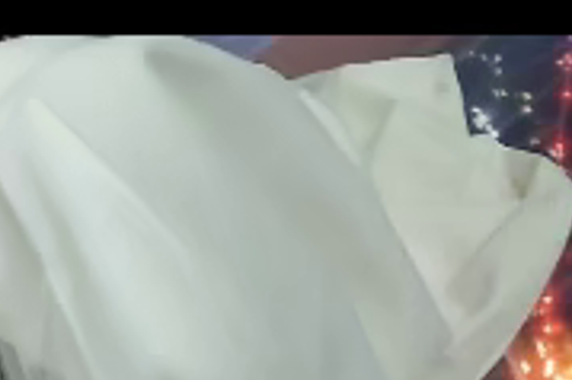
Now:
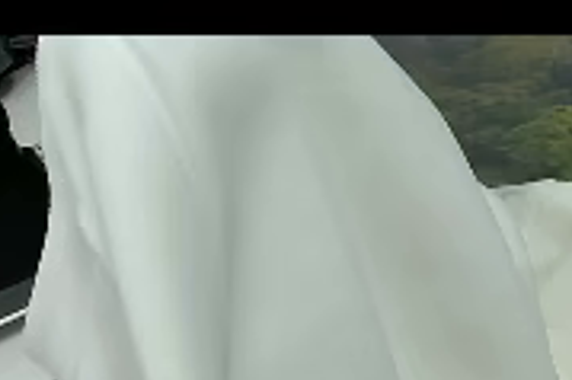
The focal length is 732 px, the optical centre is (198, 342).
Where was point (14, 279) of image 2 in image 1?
out of view
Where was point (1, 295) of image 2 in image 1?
out of view
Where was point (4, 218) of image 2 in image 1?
out of view
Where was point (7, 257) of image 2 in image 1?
out of view
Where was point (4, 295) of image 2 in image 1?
out of view
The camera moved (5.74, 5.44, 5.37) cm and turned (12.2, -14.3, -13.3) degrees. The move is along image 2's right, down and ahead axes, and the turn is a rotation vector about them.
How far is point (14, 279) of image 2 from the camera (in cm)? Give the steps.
Match in image 1: out of view, so can't triangulate
Estimated depth: about 66.8 cm
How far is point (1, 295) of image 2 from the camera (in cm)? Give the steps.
Match in image 1: out of view, so can't triangulate
Estimated depth: about 66.9 cm
